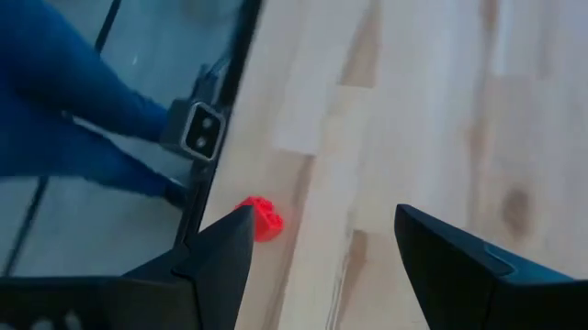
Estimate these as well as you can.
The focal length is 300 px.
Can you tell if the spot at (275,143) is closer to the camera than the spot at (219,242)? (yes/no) no
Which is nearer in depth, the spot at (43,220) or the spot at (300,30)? the spot at (300,30)
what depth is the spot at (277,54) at approximately 30.3 cm
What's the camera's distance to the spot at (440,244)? approximately 7.7 cm
